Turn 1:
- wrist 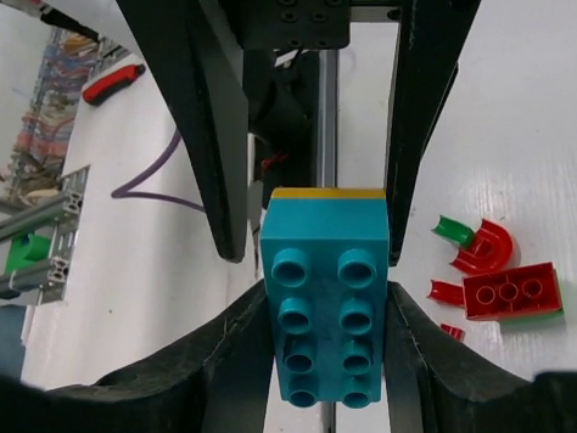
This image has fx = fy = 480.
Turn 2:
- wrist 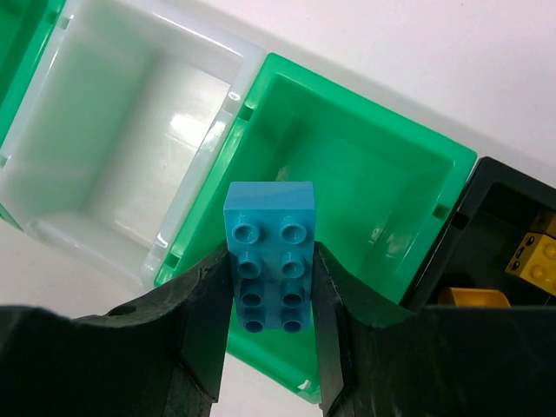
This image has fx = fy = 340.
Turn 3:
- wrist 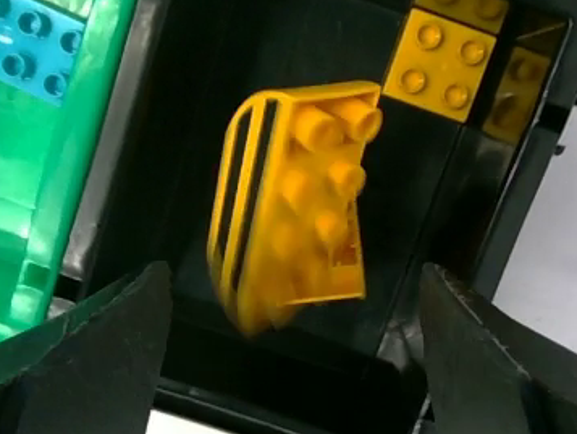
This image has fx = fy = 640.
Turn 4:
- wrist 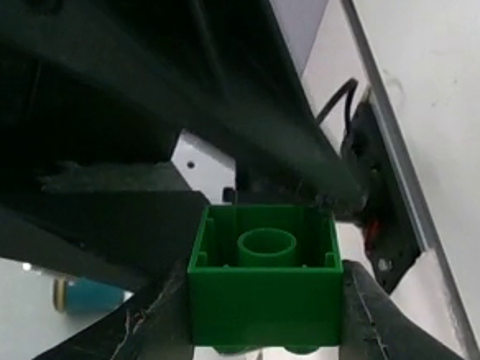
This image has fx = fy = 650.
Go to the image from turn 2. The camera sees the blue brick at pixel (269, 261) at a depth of 13 cm.
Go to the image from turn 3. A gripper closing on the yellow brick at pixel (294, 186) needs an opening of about 5 cm.
